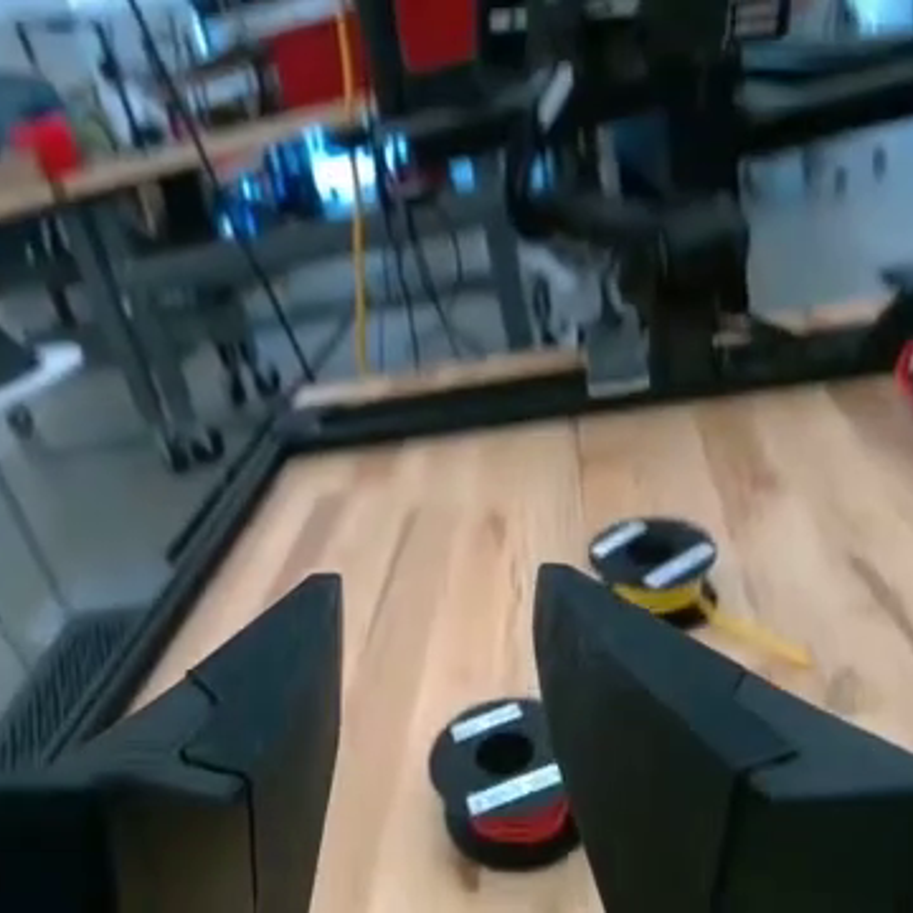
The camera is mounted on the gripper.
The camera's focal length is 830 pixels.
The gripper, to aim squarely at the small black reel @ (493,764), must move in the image down.
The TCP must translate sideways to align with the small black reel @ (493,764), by 0.041 meters to the right.
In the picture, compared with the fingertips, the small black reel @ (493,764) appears lower.
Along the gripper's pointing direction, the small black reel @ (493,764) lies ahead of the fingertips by 0.189 meters.
